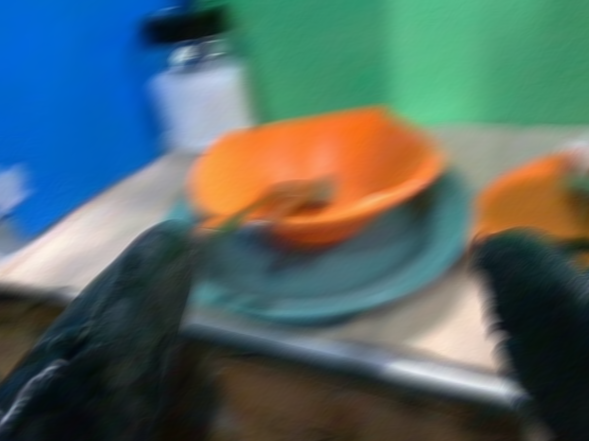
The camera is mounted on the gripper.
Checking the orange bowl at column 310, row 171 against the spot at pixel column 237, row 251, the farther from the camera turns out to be the orange bowl at column 310, row 171.
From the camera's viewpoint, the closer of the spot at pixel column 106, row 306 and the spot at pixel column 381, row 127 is the spot at pixel column 106, row 306.
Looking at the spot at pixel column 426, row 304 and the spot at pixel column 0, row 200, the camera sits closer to the spot at pixel column 426, row 304.
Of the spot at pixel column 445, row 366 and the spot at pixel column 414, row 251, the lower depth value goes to the spot at pixel column 445, row 366.
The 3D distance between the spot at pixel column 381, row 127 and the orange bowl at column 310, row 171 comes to 7.6 cm.
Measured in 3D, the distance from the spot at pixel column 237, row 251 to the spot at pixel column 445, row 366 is 16.0 cm.
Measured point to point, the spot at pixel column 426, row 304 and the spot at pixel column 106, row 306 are 22.5 cm apart.
